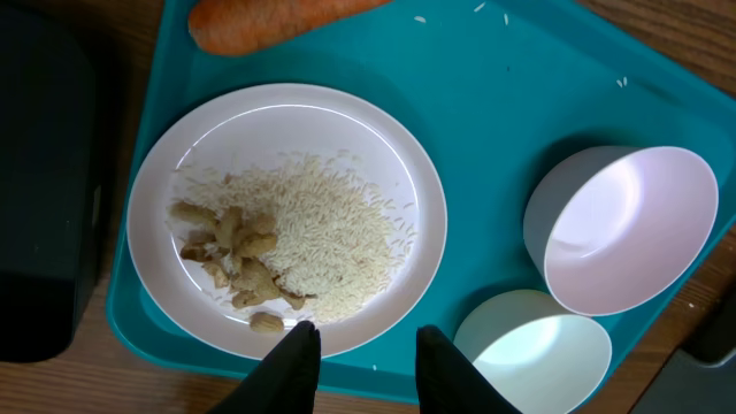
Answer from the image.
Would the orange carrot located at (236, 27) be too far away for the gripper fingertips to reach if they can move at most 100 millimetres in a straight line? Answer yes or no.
yes
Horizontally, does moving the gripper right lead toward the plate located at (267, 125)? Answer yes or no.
no
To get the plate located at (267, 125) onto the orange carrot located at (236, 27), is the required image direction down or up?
up
